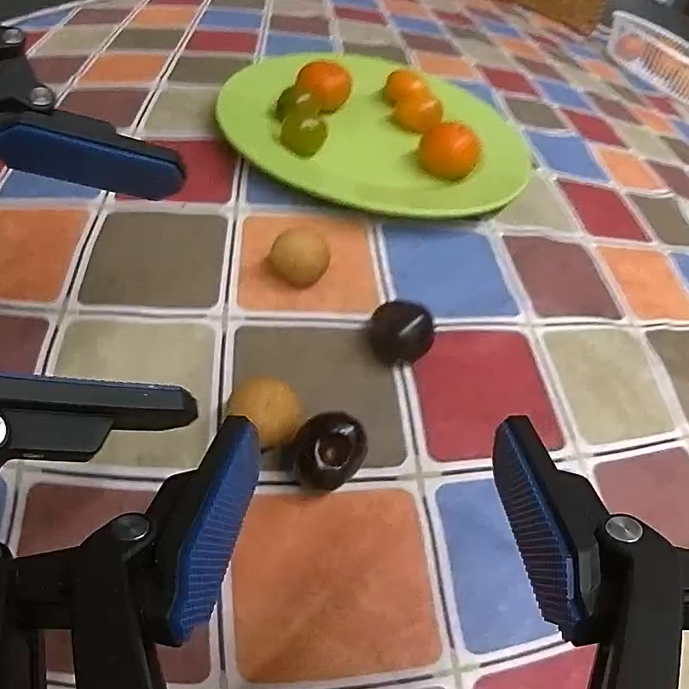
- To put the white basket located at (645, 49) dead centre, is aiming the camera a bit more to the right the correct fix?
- Yes
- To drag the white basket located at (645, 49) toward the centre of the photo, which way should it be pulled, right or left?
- Left
